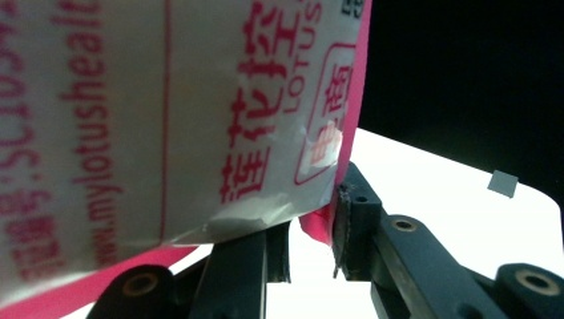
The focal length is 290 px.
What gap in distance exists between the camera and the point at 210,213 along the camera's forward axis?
0.056m

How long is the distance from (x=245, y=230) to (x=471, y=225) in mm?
221

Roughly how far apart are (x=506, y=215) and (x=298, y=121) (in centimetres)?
25.9

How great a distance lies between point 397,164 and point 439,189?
47 millimetres

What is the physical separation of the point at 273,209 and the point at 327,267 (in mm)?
125

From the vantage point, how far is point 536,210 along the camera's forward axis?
24.4 cm

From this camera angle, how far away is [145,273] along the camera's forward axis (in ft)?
0.199

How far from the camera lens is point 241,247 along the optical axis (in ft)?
0.210

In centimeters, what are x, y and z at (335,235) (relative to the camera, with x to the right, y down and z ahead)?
(1.6, 2.2, 8.5)

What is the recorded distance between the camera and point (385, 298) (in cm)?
7.1

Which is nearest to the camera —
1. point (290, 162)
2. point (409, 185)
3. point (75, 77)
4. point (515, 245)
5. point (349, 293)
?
point (75, 77)

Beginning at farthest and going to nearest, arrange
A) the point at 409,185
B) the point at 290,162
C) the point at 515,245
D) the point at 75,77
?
1. the point at 409,185
2. the point at 515,245
3. the point at 290,162
4. the point at 75,77

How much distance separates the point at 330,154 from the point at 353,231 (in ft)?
0.073

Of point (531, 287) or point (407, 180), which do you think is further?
point (407, 180)

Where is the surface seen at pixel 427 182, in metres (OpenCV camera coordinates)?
(0.135, 0.021, 0.268)

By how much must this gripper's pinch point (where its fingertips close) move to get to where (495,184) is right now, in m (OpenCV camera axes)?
(0.193, 0.015, 0.158)

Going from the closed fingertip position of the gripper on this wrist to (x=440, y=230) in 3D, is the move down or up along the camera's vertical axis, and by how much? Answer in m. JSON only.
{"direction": "down", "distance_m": 0.045}

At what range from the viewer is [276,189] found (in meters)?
0.064

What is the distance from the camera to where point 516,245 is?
206mm

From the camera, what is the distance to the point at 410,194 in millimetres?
249

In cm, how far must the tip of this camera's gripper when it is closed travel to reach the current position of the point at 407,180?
19.0

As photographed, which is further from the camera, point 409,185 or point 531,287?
point 409,185

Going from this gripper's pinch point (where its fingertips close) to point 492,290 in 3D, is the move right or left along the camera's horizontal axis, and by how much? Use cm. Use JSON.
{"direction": "right", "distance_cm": 3.3}

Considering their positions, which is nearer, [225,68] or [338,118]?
[225,68]

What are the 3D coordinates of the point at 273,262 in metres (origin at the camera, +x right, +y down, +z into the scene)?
(-0.002, 0.029, 0.081)

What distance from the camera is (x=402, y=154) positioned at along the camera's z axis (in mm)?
311

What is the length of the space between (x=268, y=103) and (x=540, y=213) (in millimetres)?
296
